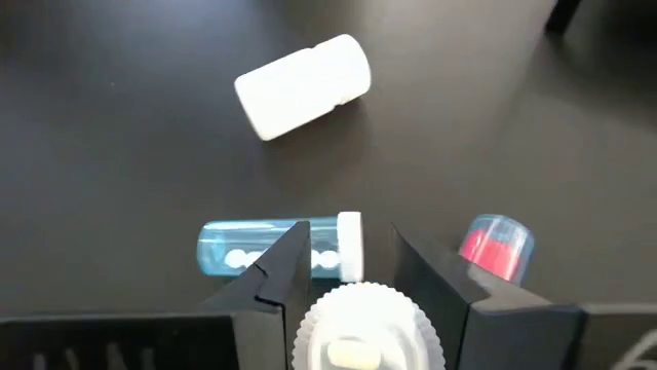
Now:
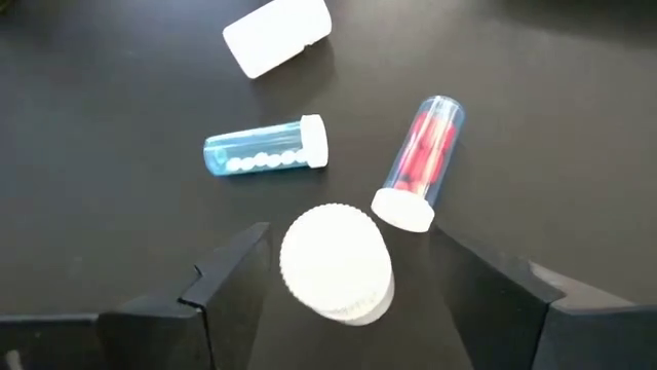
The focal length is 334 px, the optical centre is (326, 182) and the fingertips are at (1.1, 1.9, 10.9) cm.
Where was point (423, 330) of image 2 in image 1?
out of view
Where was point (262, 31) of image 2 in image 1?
[285, 87]
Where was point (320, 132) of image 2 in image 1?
[356, 231]
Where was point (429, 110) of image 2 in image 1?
[487, 231]
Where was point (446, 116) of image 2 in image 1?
[510, 243]
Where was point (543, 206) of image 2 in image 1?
out of view
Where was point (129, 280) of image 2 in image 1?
out of view
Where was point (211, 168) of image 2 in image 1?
[204, 264]
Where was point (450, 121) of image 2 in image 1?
[516, 249]
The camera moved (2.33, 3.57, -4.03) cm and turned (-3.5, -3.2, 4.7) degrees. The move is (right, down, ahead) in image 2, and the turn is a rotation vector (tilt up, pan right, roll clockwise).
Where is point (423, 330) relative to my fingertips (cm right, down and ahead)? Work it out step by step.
Same point in image 1: out of view, so can't triangulate
Depth ~ 14.0 cm
Right of the camera = (x - centre x) * depth / focal length = (423 - 326) * 14.0 / 334 = 4.1 cm
Down from the camera = (y - centre y) * depth / focal length = (330 - 182) * 14.0 / 334 = 6.2 cm
Offset = (right, down, depth) - fingertips = (4.1, 6.2, 14.0) - (1.1, 1.9, 10.9) = (3.0, 4.3, 3.1) cm
Would closing now pinch that exact spot? no
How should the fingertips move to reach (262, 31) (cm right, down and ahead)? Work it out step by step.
Same point in image 1: (285, 87)
Lens distortion: small
Corrected for the turn = (285, 87) rotated by (3.5, 3.2, -4.7) degrees = (295, 68)
Parallax in y = 68 - 31 = 37 px
Pixels from centre = 68 - 182 = -114 px
Depth = (focal length * move down - pixels from centre * move ahead) / parallax = (334 * 3.57 - (-114) * (-4.03)) / 37 = (1192.38 - 459.42) / 37 = 732.96 / 37 = 19.8 cm
Right of the camera = (x - centre x) * depth / focal length = (262 - 326) * 19.8 / 334 = -3.8 cm
Down from the camera = (y - centre y) * depth / focal length = (31 - 182) * 19.8 / 334 = -9.0 cm
Offset = (right, down, depth) - fingertips = (-3.8, -9.0, 19.8) - (1.1, 1.9, 10.9) = (-4.9, -10.9, 8.9) cm
Would closing now pinch that exact spot? no
